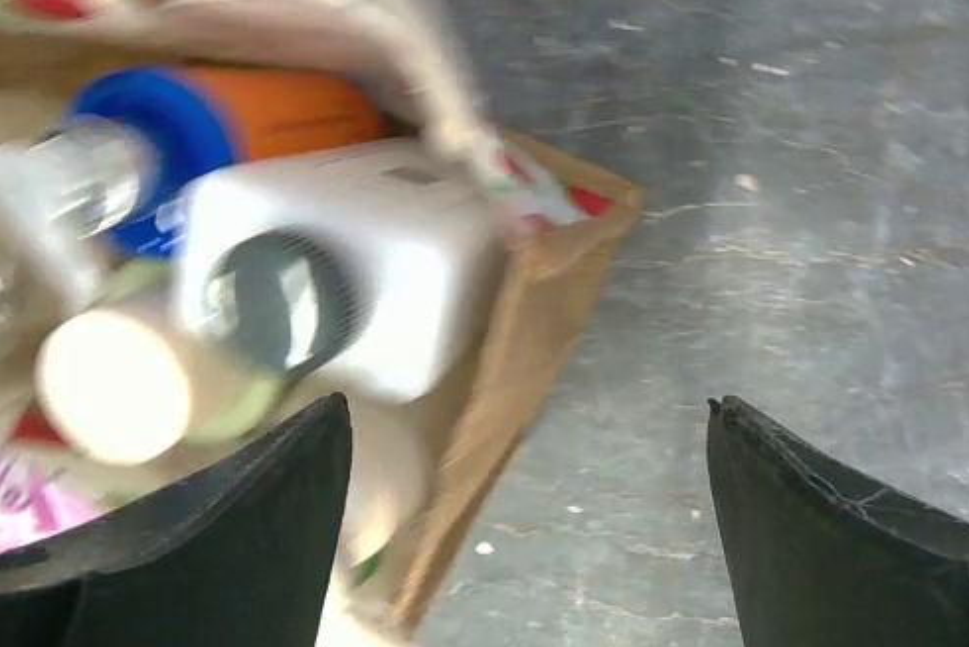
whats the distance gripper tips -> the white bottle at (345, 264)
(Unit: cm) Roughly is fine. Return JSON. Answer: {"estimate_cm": 7}
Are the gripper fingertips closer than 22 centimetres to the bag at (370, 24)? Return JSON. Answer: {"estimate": true}
